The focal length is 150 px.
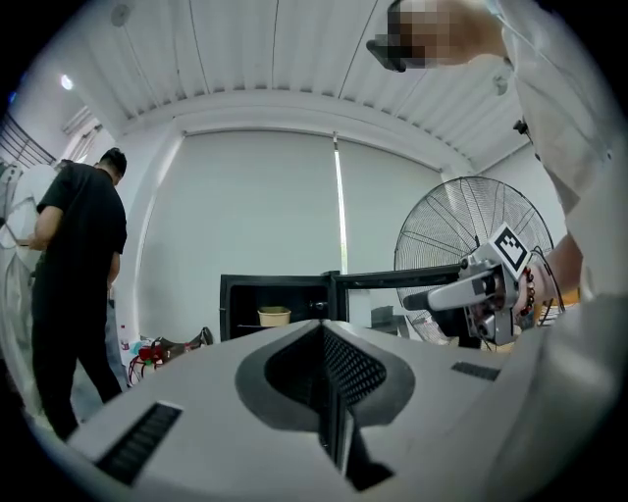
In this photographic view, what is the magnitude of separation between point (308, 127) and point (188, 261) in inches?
66.04

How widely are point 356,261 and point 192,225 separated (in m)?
1.339

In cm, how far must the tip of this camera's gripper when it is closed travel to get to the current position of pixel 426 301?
12.0

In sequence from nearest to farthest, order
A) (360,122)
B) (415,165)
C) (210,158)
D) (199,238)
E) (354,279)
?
(354,279)
(199,238)
(210,158)
(360,122)
(415,165)

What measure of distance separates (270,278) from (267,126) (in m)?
1.611

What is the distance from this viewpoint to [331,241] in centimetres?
115.4

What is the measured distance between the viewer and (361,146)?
1.446 m

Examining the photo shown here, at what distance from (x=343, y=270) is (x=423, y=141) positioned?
202.3 cm

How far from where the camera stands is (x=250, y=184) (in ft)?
3.687

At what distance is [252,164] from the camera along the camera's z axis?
1.164 m

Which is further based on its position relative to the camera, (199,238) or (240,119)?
(240,119)

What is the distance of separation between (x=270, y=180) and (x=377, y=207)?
0.990 m

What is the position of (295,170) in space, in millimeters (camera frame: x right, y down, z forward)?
(-178, -711, 1227)

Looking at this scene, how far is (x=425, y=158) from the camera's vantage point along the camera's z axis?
1.584 metres

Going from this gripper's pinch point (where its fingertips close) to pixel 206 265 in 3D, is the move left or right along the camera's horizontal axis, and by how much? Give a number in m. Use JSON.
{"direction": "left", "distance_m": 0.806}

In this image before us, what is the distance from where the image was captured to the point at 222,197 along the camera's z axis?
1057 millimetres

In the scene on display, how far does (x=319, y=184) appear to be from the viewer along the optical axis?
1238 millimetres

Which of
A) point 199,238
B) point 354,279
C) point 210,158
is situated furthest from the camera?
point 210,158

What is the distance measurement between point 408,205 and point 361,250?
31.76 inches

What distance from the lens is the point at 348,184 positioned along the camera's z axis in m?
1.295

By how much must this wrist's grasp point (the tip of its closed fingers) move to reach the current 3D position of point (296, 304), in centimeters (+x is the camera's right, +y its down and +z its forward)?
(-8.9, 18.4, 50.0)

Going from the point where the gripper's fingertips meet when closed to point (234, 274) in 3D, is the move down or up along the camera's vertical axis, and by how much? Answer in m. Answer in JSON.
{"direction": "down", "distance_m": 0.123}

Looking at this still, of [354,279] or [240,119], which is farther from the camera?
[240,119]

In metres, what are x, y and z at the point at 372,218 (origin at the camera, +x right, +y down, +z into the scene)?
(0.509, -0.281, 1.271)

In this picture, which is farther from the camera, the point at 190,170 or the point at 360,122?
the point at 360,122

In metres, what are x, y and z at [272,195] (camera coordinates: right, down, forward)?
(-0.353, -0.438, 1.140)

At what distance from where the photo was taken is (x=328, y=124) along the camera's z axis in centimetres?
129.6
